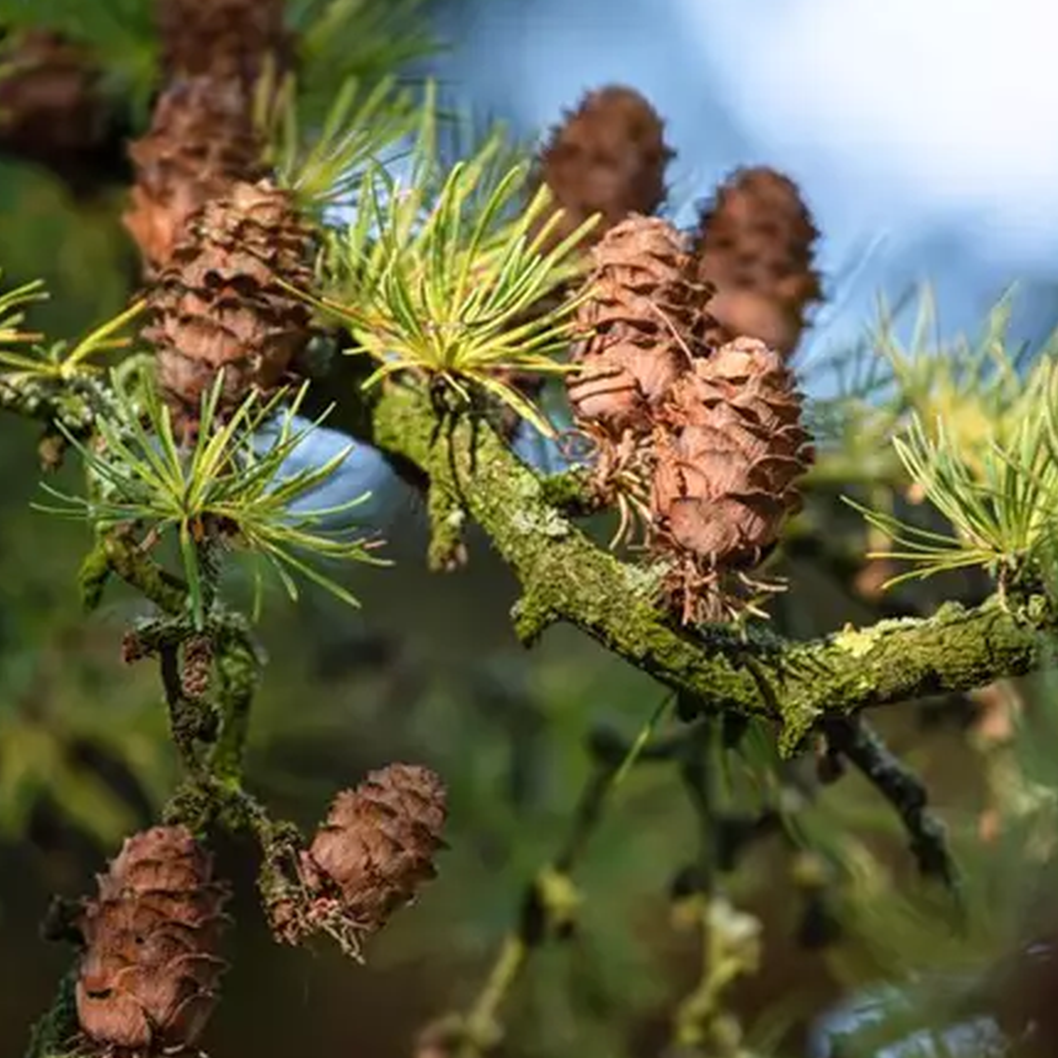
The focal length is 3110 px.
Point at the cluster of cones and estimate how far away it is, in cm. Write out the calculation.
Position in the image: (685, 348)
Endpoints: (636, 92), (729, 613)
Size in pixels = √((729 − 636)² + (613 − 92)²) = 529 px
True size ≈ 6.3 cm
Depth = focal length × true size / size in pixels = 3110 × 6.3 / 529 = 37.0 cm
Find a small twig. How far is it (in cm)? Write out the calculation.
Position in the image: (899, 798)
Endpoints: (845, 719), (958, 891)
Size in pixels = √((958 − 845)² + (891 − 719)²) = 206 px
True size ≈ 2.8 cm
Depth = focal length × true size / size in pixels = 3110 × 2.8 / 206 = 42.3 cm
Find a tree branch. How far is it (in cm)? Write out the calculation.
Position in the image: (668, 640)
Endpoints: (372, 439), (1027, 670)
Size in pixels = √((1027 − 372)² + (670 − 439)²) = 695 px
True size ≈ 8.2 cm
Depth = focal length × true size / size in pixels = 3110 × 8.2 / 695 = 36.7 cm
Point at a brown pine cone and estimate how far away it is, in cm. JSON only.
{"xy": [148, 970], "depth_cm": 34.8}
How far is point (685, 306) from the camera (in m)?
0.373
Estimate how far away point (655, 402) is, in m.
0.370
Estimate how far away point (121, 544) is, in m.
0.370
